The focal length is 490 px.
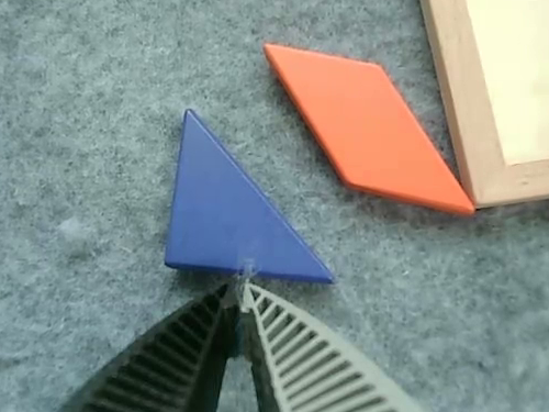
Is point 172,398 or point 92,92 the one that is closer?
point 172,398

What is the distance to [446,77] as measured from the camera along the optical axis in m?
0.14

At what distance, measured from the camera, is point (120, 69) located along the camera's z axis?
0.509ft

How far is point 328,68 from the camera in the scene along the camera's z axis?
0.14 meters

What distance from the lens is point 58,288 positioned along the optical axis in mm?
142

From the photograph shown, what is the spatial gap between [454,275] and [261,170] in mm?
61

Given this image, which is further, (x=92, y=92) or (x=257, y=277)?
(x=92, y=92)

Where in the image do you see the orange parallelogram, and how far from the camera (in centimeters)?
(367,127), 13.6 centimeters

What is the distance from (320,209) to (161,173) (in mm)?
48

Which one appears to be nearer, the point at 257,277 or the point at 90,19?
the point at 257,277

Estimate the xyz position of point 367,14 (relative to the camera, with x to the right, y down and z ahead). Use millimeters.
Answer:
(28, -57, 152)

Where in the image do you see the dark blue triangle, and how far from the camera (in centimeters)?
[230, 221], 13.3 centimeters

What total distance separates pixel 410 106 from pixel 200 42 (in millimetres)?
66

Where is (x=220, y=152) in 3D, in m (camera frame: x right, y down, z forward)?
(-0.015, -0.015, 0.137)

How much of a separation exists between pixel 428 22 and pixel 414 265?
7.1 centimetres

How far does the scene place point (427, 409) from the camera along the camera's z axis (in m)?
0.13

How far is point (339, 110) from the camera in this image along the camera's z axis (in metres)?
0.14

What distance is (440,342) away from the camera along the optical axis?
0.13m

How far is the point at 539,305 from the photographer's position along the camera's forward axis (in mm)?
133
